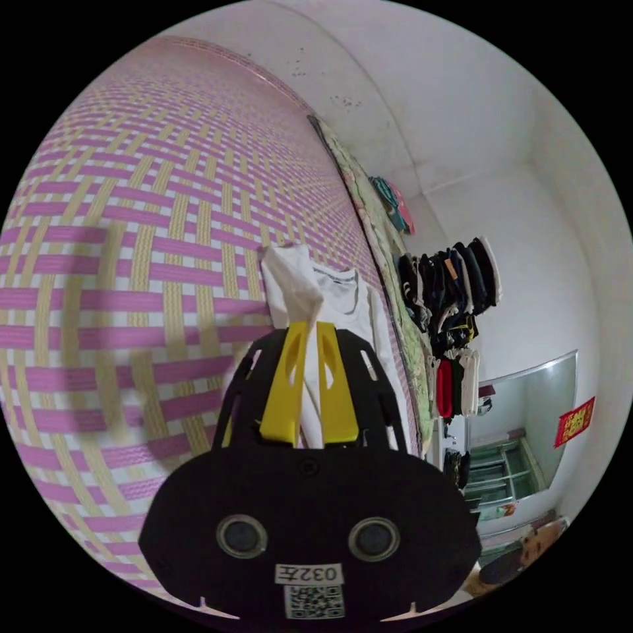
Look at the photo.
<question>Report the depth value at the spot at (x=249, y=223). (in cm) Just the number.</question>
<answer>22</answer>
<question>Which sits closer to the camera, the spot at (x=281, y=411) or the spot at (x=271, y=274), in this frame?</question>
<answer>spot at (x=281, y=411)</answer>
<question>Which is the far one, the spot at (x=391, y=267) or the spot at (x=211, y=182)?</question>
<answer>spot at (x=391, y=267)</answer>
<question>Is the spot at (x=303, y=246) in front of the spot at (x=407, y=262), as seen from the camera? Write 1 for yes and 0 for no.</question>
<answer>1</answer>
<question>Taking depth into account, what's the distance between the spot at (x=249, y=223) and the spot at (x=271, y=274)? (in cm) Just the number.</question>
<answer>8</answer>
